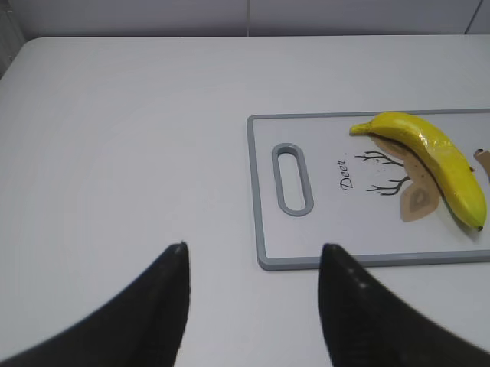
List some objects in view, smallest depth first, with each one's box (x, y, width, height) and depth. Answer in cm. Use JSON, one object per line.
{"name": "yellow banana", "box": [350, 112, 137, 118], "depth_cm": 39.6}
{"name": "white cutting board", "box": [248, 111, 242, 159], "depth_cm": 46.2}

